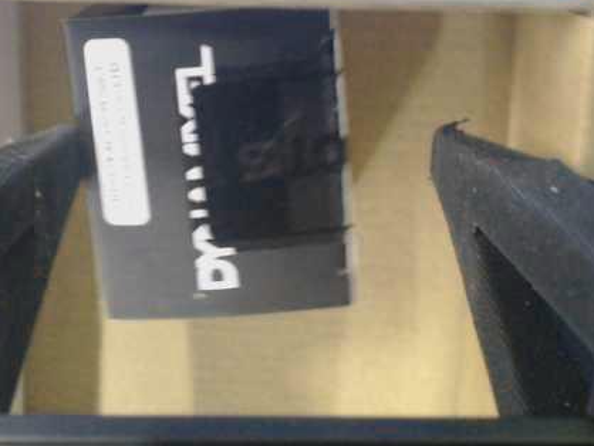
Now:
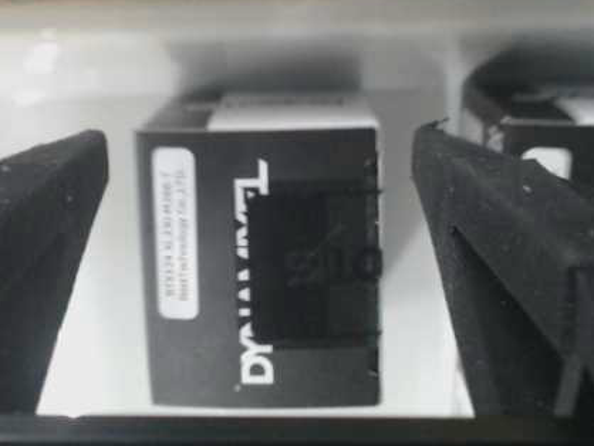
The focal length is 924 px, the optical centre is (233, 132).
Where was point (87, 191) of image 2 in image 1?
on the gripper
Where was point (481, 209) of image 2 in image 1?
on the gripper
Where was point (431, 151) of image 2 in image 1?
on the gripper
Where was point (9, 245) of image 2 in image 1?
on the gripper
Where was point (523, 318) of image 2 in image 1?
on the gripper
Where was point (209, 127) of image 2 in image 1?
moved
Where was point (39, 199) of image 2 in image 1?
on the gripper
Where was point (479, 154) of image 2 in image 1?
on the gripper
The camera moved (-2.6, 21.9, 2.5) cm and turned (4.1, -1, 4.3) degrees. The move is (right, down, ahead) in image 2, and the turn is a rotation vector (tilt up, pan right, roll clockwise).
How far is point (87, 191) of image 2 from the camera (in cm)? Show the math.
Same point in image 1: it moves with the camera, so can't triangulate
Depth by eye ≈ 14.4 cm
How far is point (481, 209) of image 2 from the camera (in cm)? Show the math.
Same point in image 1: it moves with the camera, so can't triangulate
Depth by eye ≈ 11.9 cm
